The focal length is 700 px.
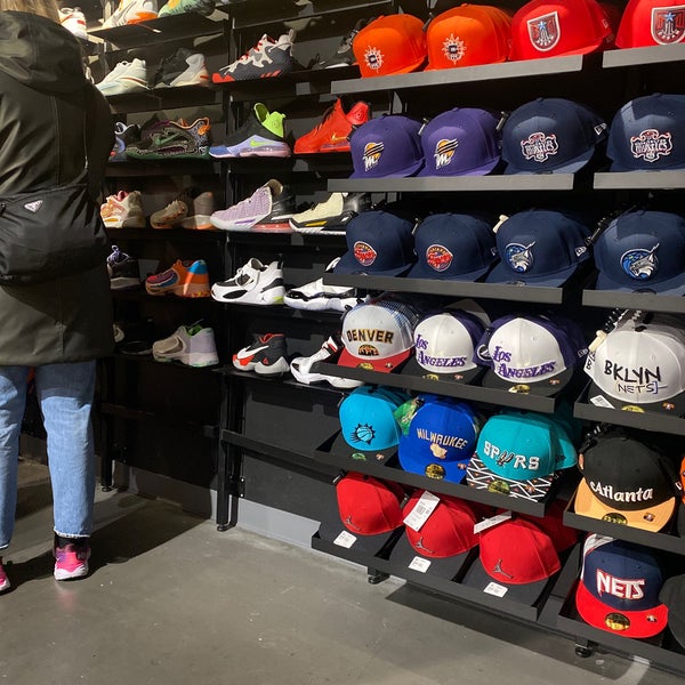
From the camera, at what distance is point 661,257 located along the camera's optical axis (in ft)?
5.64

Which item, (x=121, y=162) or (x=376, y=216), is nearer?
(x=376, y=216)

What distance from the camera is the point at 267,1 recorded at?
2596mm

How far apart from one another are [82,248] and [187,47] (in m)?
1.31

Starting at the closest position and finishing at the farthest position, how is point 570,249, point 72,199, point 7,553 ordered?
point 570,249, point 72,199, point 7,553

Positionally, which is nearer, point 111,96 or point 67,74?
point 67,74

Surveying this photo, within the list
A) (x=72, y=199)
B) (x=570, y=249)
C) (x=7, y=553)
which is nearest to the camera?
(x=570, y=249)

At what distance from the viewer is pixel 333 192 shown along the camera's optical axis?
239 centimetres

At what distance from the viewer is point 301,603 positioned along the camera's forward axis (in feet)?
7.91

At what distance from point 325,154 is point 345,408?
0.94 meters

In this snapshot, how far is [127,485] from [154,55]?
203 centimetres

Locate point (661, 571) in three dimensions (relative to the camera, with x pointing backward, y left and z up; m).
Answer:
(-1.89, -0.86, -0.62)

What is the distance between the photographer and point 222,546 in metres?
2.82

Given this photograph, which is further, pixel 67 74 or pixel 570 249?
pixel 67 74

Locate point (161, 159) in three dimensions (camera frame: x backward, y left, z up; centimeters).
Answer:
(-290, 75, 76)

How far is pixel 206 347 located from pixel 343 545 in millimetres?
1046

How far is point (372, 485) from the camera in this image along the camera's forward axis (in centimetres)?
232

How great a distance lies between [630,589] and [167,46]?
2.86m

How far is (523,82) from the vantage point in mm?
2230

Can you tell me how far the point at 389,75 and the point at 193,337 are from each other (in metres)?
1.36

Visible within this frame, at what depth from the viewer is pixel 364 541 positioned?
231 cm

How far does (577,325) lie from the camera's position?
6.84ft

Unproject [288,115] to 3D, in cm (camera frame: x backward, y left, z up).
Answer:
(-282, 22, 91)
